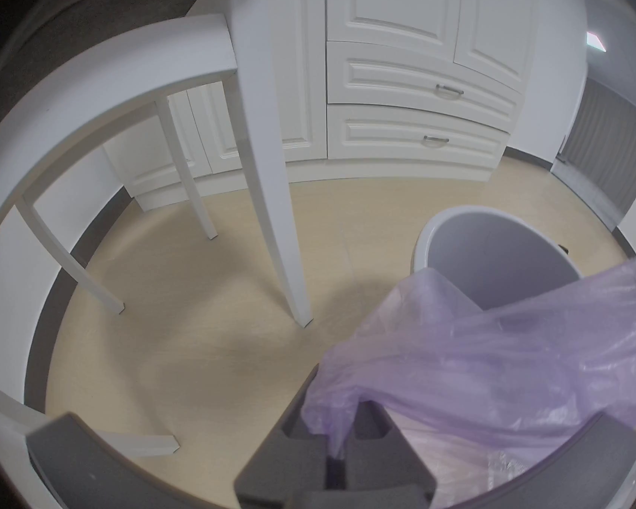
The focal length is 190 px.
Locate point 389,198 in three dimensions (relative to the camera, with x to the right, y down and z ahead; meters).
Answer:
(0.230, -0.186, 0.598)

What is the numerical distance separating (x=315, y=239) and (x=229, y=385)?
0.36 metres

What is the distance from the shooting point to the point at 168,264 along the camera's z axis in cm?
45.9

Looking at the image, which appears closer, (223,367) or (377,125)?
(223,367)

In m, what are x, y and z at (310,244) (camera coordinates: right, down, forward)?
(-0.018, -0.026, 0.475)

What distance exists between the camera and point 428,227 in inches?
5.53

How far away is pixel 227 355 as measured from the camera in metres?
0.30

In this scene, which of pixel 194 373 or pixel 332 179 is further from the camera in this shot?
pixel 332 179

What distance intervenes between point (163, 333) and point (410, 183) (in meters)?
0.87

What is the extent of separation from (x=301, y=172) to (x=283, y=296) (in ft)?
1.55

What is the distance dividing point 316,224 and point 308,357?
33.8cm

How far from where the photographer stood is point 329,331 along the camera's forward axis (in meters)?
0.33

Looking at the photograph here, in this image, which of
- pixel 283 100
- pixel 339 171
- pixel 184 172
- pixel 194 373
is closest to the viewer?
pixel 194 373

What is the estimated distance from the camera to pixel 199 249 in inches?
19.30

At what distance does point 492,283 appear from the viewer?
0.20 m

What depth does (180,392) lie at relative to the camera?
0.25m

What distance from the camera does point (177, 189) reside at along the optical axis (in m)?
0.63

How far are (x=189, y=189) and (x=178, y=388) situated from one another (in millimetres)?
411

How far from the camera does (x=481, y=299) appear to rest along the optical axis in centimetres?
21.6

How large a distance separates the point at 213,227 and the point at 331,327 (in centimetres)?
41.1

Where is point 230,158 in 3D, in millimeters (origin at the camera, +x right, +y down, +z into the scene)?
(-293, -319, 583)

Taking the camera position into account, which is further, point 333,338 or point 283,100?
point 283,100

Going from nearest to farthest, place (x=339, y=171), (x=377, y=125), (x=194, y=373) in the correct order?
(x=194, y=373), (x=377, y=125), (x=339, y=171)
